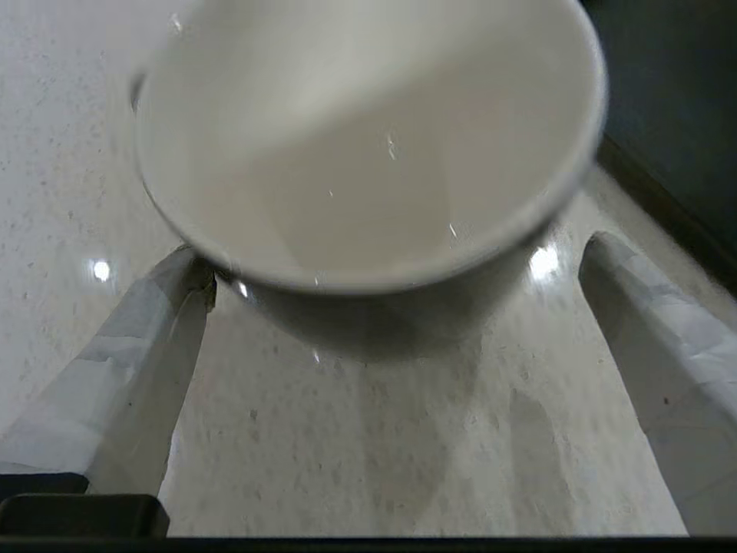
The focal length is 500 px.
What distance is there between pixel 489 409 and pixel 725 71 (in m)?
0.162

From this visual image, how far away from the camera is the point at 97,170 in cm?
22.2

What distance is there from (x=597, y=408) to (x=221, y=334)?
12.9 cm

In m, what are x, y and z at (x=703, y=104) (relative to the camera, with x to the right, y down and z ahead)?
(0.127, -0.065, 0.192)

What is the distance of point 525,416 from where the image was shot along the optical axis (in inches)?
6.18

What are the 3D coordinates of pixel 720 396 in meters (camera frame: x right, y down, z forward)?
(0.058, 0.020, 0.082)

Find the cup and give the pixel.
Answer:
[367, 153]

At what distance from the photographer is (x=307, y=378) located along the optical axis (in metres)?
0.170

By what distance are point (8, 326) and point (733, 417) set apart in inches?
9.03

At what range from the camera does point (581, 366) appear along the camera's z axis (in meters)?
0.162

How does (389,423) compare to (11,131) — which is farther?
(11,131)

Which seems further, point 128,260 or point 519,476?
point 128,260

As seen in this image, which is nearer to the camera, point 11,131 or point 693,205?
point 693,205

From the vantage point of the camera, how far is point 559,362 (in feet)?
0.536

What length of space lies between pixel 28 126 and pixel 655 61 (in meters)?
0.288

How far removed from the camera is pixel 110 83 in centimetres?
24.8

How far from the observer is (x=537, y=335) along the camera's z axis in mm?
168

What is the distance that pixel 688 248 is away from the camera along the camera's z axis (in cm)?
17.1
